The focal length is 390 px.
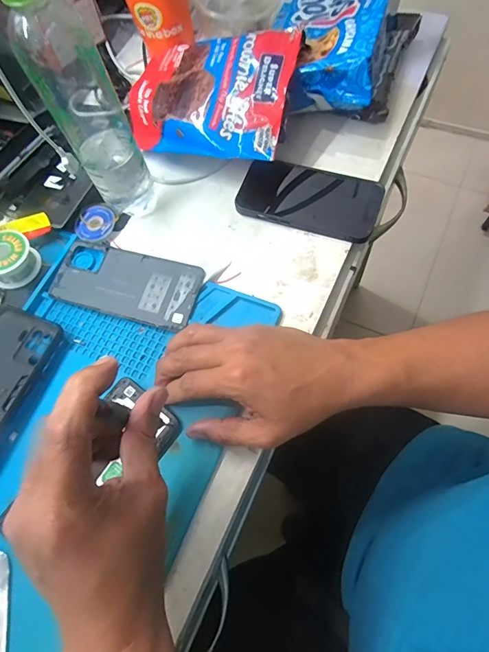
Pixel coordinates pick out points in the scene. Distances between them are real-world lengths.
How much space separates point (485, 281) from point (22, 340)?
1417 mm

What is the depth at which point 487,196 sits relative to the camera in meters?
1.227

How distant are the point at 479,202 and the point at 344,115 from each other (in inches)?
41.31

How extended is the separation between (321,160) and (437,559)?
1.299 feet

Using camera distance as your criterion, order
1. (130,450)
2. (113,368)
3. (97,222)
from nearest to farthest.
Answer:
(113,368) < (130,450) < (97,222)

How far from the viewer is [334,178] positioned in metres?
0.426

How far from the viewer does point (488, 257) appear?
49.80 inches

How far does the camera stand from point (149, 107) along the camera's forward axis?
44.4cm

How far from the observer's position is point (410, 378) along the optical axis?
31.3 centimetres

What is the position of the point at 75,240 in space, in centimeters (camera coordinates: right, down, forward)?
(-18.6, -9.4, 42.9)

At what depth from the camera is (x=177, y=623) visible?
0.293m

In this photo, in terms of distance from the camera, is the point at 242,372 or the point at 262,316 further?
the point at 262,316

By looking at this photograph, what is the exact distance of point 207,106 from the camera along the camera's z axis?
16.74 inches

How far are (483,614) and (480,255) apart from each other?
1268mm

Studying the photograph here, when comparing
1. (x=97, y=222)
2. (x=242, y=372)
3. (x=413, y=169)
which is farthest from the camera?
(x=413, y=169)

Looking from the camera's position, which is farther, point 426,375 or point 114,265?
point 114,265

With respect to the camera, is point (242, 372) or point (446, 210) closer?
point (242, 372)

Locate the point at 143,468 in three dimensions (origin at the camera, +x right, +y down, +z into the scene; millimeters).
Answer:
(-62, 87, 238)

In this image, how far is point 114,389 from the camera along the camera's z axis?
1.161 ft

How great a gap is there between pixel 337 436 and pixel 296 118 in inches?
15.74

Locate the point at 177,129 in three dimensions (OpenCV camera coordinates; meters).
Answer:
(-0.075, -0.221, 0.437)

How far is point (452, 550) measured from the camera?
0.284 metres

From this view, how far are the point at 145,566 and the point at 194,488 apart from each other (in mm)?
105
